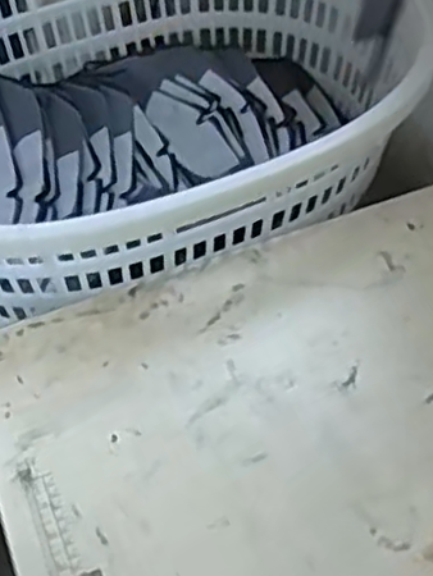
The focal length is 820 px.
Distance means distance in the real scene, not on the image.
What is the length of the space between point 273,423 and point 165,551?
0.138 metres

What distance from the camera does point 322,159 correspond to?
74.4 cm

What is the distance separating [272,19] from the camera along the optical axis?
42.24 inches

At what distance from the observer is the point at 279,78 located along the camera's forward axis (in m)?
1.122

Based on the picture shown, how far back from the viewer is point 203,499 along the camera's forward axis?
65.3 cm

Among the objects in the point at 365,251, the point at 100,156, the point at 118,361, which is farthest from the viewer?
the point at 100,156

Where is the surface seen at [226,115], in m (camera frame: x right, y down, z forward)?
(0.012, -0.214, 1.007)

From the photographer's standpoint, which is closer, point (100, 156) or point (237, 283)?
point (237, 283)

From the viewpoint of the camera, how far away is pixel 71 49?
1052 mm

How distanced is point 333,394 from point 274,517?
4.75 inches

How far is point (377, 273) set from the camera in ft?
2.611

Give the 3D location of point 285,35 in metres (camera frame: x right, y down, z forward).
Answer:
(0.092, -0.339, 1.086)

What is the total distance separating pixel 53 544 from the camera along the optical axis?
63.0 centimetres

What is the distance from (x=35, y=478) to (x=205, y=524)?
14.1cm

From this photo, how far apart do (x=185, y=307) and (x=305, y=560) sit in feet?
0.799

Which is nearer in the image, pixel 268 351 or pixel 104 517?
pixel 104 517

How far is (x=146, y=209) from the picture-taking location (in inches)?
26.98

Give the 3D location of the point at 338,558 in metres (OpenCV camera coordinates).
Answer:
(0.091, 0.202, 0.632)

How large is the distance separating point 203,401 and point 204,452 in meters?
0.047

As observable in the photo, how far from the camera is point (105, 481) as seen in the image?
66.0cm

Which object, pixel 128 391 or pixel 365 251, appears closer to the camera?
pixel 128 391

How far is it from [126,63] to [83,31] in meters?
0.069

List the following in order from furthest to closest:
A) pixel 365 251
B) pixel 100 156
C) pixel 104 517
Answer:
1. pixel 100 156
2. pixel 365 251
3. pixel 104 517
